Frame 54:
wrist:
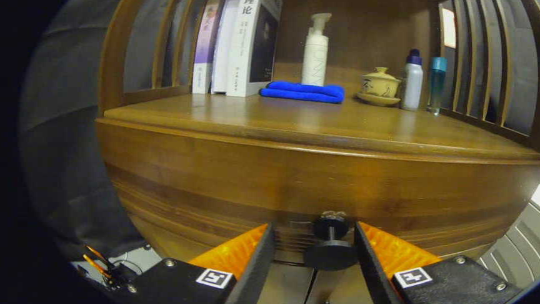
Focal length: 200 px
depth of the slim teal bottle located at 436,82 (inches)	11.2
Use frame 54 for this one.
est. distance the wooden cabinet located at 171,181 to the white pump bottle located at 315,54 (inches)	12.5
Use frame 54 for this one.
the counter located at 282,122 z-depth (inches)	6.2
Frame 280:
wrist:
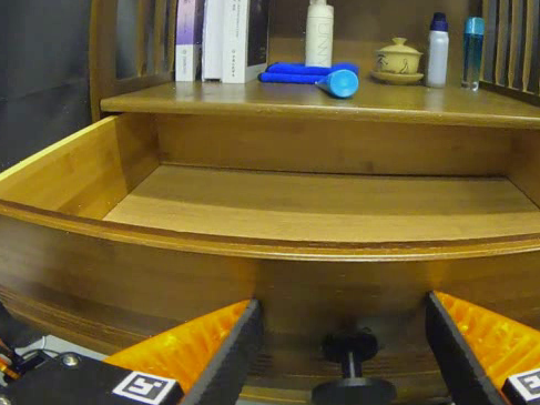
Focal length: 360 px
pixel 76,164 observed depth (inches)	11.4
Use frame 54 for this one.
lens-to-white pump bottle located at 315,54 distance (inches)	12.5
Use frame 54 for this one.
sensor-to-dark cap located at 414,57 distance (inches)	10.4
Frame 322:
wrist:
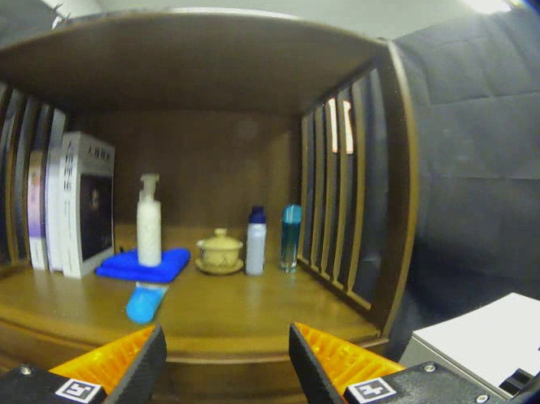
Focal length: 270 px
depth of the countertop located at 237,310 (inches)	11.7
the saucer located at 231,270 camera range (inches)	16.9
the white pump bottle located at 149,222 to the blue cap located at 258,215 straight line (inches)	7.2
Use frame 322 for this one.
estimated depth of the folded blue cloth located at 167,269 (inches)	15.3
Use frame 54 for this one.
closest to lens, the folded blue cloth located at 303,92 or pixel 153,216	pixel 153,216
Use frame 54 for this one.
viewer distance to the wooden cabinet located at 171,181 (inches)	6.7
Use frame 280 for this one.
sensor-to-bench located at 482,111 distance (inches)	12.2
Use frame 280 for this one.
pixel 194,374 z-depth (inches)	3.8
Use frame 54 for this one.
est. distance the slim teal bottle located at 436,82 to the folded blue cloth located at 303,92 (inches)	11.0
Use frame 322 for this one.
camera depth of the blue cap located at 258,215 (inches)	17.7
